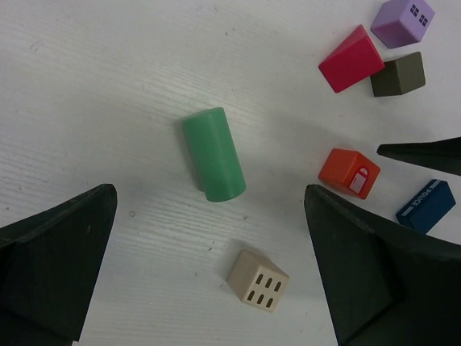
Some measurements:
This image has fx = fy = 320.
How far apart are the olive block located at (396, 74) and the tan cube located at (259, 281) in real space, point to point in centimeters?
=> around 19.3cm
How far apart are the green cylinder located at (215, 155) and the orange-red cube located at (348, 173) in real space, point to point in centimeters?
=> around 10.9cm
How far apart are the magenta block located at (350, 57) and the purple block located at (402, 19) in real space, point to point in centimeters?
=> around 5.2cm
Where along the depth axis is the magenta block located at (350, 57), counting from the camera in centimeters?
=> around 24.4cm
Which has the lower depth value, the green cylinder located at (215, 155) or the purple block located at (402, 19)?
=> the green cylinder
